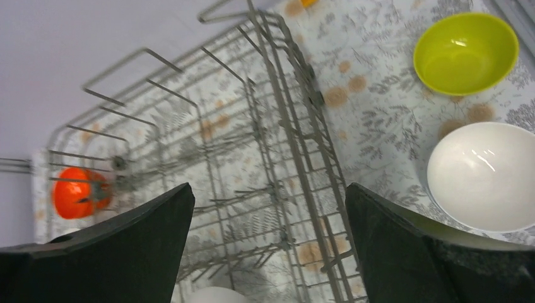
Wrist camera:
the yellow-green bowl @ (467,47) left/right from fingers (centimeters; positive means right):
28.0
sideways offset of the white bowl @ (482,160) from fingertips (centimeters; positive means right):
28.0
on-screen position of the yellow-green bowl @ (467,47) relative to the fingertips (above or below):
above
